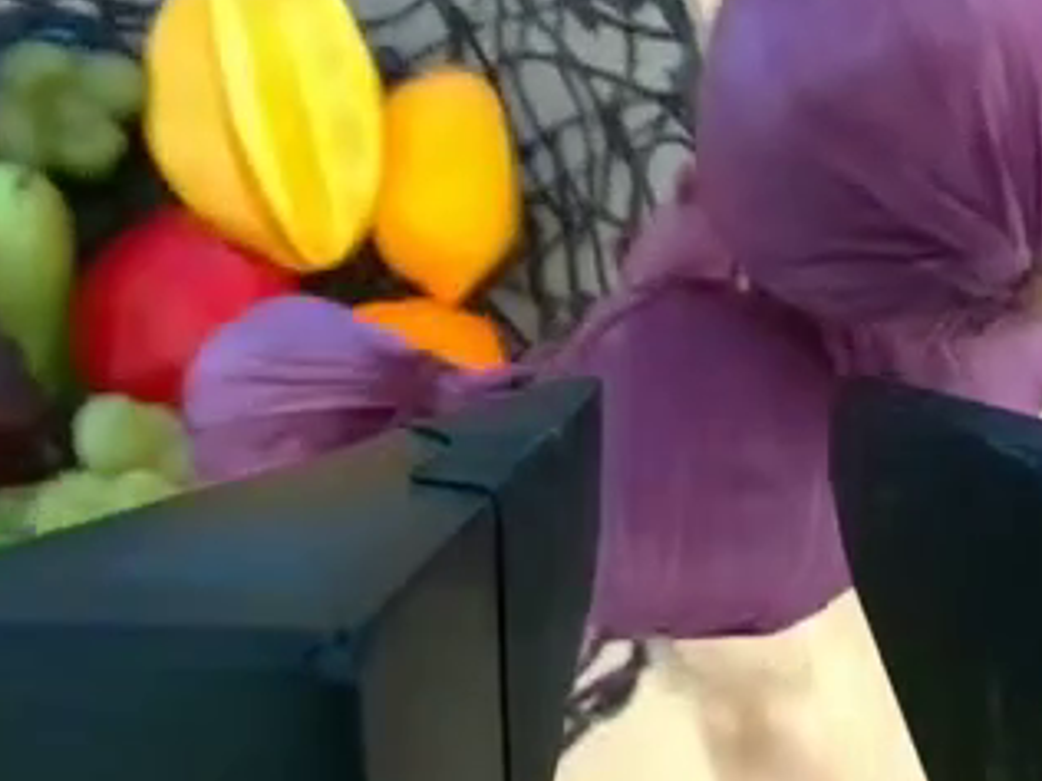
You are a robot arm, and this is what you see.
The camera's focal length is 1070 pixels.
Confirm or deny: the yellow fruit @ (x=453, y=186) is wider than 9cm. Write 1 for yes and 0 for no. 0
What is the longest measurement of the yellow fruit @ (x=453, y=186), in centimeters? 7.6cm
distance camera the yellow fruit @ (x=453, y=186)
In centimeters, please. 34.0cm
